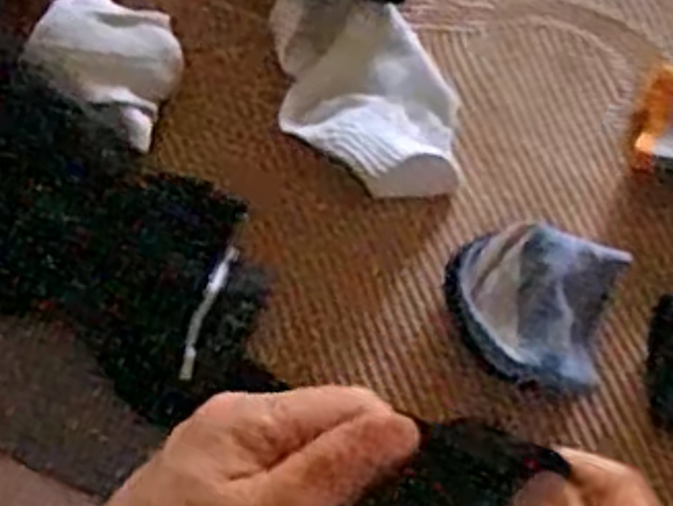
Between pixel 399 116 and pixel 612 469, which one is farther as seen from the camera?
pixel 399 116

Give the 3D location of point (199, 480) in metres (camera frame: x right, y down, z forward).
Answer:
(-0.039, 0.065, 0.341)

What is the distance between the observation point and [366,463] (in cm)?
33.8

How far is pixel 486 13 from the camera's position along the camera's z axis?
2.270ft

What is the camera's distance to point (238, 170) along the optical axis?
636mm

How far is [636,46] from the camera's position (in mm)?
683

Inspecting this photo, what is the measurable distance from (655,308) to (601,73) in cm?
15.1

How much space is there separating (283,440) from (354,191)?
0.30 meters

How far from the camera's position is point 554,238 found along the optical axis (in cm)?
59.6

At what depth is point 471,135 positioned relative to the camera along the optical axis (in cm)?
65.8

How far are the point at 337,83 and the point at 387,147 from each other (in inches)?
1.91

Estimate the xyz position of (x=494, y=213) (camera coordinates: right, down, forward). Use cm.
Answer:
(8.5, -2.1, 63.8)

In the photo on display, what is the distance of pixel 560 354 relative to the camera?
1.899 ft

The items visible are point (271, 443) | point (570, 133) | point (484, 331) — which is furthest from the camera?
point (570, 133)

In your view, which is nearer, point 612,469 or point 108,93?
point 612,469

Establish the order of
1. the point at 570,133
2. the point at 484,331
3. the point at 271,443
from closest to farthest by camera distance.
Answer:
the point at 271,443, the point at 484,331, the point at 570,133

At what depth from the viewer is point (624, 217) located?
63.5 cm

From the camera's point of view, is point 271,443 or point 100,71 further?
point 100,71

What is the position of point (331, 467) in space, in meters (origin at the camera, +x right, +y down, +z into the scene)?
(-0.001, 0.061, 0.338)

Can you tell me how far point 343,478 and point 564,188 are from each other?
346mm

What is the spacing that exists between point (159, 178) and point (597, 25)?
0.889 ft

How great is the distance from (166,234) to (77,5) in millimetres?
129

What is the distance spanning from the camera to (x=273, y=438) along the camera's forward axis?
35.2 cm
